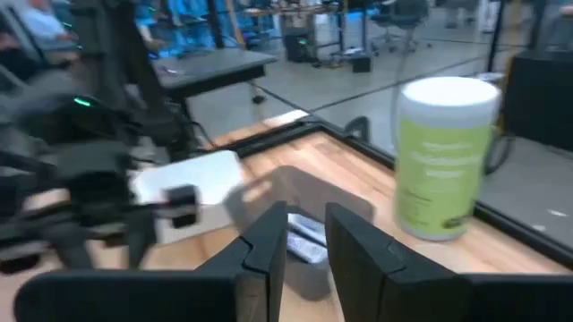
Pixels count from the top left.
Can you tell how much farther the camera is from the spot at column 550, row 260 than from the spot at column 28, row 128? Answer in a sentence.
The range offset of the spot at column 550, row 260 beyond the spot at column 28, row 128 is 0.4 ft.
